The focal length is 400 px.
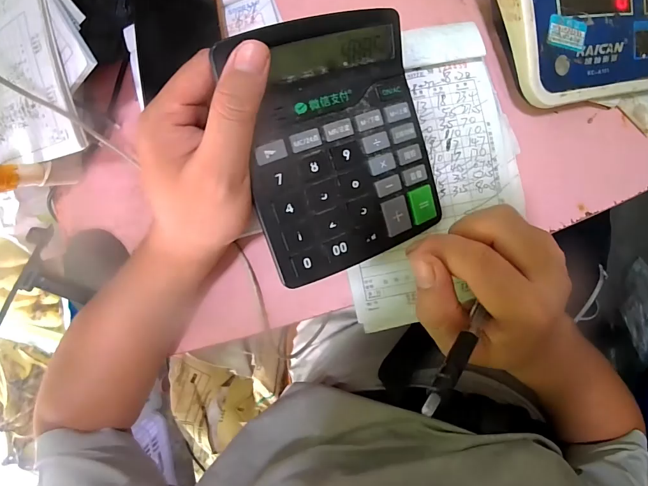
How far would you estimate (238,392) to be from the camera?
81.3cm

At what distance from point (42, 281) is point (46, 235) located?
3.9 cm

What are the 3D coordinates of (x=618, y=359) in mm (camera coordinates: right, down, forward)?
(798, 315, 807)

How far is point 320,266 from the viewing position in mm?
235

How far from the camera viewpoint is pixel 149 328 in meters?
0.255

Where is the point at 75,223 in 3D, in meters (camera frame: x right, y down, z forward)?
(-0.238, -0.018, 0.324)

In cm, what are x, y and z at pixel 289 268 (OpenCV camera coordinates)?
(-2.0, 1.5, 22.9)

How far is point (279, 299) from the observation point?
306 mm

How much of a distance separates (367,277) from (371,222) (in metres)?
0.055

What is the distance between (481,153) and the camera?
0.259 m

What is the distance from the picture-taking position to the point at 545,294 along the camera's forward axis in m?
0.191

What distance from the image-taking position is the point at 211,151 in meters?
0.184

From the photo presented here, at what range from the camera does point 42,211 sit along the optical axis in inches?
12.65

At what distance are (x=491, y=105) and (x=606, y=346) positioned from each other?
0.908 metres

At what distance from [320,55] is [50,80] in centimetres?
19.3

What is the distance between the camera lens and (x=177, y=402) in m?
0.790
